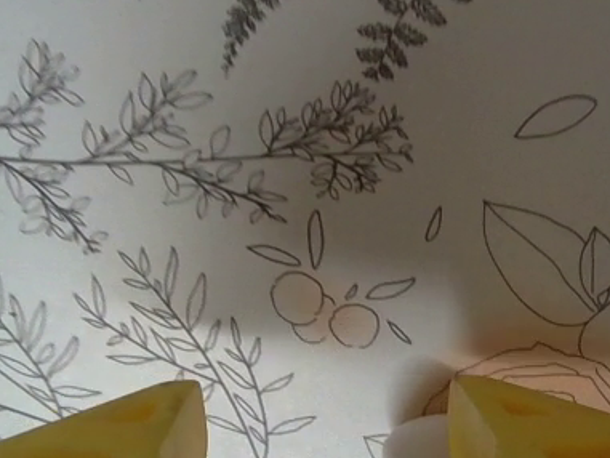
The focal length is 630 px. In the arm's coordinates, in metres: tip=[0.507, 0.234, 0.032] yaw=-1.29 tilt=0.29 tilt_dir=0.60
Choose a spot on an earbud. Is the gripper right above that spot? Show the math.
Earbud: at (415, 453)
Where the gripper would land: (332, 365)
Offset right in the picture: about 0.014 m
Offset up in the picture: about -0.017 m
Picture right, in the arm's axes = (cos(yaw), sin(yaw)) = (cos(-1.29), sin(-1.29)) = (0.277, -0.961)
Picture up, in the arm's axes = (-sin(yaw), cos(yaw)) = (0.961, 0.277)
Move = offset right * picture right + offset up * picture up = 0.014 * (0.277, -0.961) + (-0.017) * (0.961, 0.277) = (-0.012, -0.018) m
Target = tip + move = (0.507, 0.234) + (-0.012, -0.018) = (0.495, 0.216) m
Distance to move = sqrt((-0.012)^2 + (-0.018)^2) = 0.022 m
Lined up (within 0.02 m)? 0.022 >= 0.02, so no
